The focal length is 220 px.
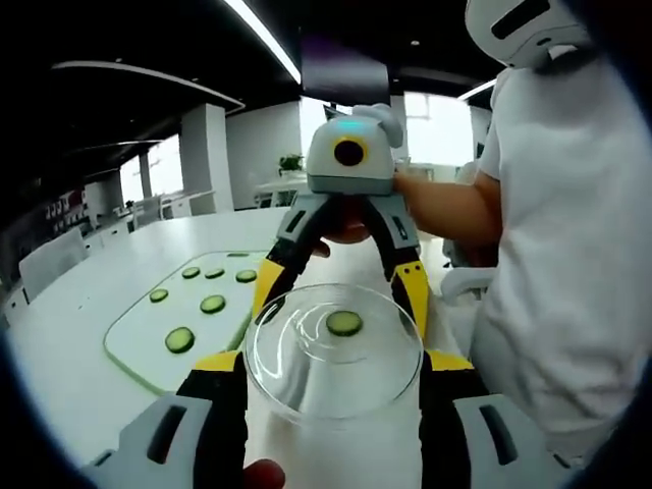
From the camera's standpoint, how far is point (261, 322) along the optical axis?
0.128 m

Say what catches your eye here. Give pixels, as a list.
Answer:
- clear petri dish lid (334, 351)
- green-edged cutting board (127, 347)
- white counter (71, 336)

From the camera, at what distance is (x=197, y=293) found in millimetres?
238

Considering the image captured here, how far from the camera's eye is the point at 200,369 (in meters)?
0.071

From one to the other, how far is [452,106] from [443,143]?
97.6cm

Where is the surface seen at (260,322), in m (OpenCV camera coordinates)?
(-0.047, 0.048, 0.127)

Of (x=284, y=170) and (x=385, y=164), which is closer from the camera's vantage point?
(x=385, y=164)

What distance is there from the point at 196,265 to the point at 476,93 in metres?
5.336

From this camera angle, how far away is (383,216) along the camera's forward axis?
0.571 feet

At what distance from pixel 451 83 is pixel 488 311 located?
4966mm

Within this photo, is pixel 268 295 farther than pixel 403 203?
No

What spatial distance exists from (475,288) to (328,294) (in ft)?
1.235

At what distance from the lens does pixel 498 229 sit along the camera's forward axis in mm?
273

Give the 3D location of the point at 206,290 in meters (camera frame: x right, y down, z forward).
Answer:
(-0.167, 0.058, 0.246)

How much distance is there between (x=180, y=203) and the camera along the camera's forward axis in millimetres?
2426

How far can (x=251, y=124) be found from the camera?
4.130 metres

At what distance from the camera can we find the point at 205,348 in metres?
0.153

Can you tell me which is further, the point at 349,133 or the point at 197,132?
the point at 197,132
